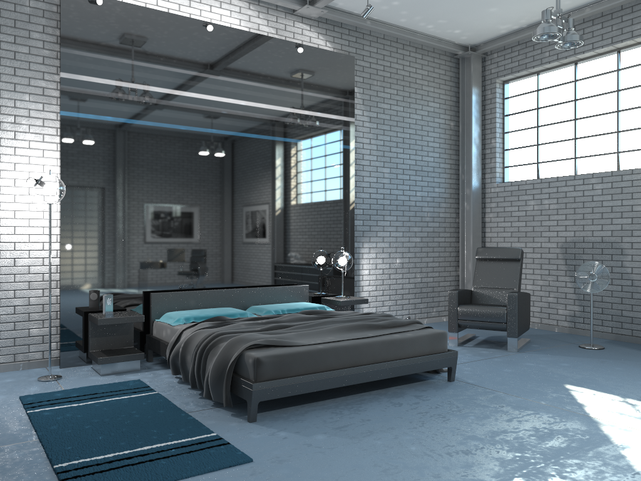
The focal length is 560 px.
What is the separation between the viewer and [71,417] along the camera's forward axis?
366 cm

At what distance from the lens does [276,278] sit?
6360mm

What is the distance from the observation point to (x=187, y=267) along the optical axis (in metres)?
5.76

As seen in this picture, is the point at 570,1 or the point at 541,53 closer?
the point at 570,1

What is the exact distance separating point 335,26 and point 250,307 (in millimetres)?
3709

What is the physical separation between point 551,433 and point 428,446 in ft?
2.70

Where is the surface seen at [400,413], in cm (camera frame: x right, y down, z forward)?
(54, 118, 378)

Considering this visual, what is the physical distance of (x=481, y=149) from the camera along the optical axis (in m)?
8.21

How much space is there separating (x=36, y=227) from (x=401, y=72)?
16.4ft

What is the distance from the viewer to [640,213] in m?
6.34

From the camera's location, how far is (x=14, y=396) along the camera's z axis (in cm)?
418

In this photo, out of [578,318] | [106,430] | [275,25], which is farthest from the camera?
[578,318]

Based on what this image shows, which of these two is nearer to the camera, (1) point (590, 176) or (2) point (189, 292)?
(2) point (189, 292)

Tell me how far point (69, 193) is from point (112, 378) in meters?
1.74

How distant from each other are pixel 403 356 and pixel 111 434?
2170 mm

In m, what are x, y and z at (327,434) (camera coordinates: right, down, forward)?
(0.04, 1.18, 3.37)

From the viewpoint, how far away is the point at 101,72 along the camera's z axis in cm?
528

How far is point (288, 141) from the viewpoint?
254 inches

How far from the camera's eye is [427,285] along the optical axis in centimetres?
792

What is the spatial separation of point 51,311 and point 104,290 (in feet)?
2.10

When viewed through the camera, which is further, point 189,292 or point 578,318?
point 578,318

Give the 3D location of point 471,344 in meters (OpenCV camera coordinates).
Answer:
(1.71, 1.18, 6.29)

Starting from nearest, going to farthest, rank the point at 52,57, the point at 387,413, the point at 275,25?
the point at 387,413, the point at 52,57, the point at 275,25
